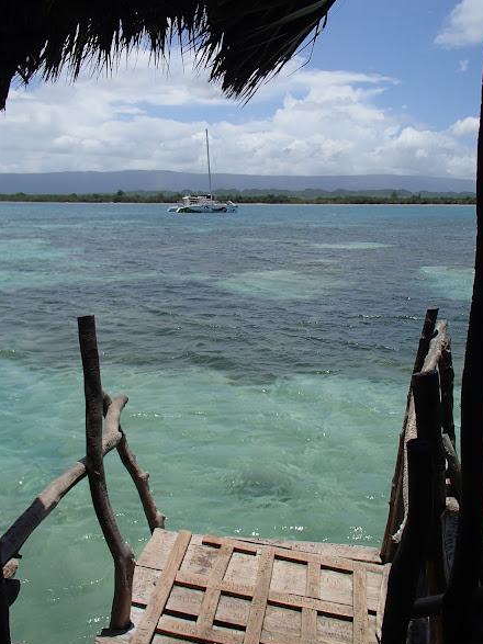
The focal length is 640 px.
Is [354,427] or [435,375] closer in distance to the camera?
[435,375]

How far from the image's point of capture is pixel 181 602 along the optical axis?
3.60m

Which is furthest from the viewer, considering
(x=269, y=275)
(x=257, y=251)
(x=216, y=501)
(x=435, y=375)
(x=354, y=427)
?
(x=257, y=251)

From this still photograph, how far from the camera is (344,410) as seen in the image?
9.02 metres

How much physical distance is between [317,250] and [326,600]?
1200 inches

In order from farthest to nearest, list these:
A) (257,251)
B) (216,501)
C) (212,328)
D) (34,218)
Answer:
1. (34,218)
2. (257,251)
3. (212,328)
4. (216,501)

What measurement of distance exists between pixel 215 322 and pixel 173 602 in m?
11.2

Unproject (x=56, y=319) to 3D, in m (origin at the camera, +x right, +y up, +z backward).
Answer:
(-4.31, 0.05, -14.85)

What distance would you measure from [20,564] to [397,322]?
447 inches

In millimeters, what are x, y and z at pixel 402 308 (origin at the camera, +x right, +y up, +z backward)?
(4269, 350, -16873)

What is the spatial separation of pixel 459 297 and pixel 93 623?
640 inches

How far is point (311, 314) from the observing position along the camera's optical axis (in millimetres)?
15907

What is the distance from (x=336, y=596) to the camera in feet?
12.0

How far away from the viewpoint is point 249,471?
721cm

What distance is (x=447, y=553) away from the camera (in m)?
2.24

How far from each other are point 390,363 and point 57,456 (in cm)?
616

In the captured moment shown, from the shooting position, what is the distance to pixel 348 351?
39.9 ft

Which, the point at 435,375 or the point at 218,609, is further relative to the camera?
the point at 218,609

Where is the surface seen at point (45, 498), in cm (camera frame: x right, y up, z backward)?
(-98, -89, -321)

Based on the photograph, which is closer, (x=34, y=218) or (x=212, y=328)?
(x=212, y=328)

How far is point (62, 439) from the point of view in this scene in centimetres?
796

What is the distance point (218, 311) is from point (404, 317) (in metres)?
4.62

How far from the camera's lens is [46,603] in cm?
490
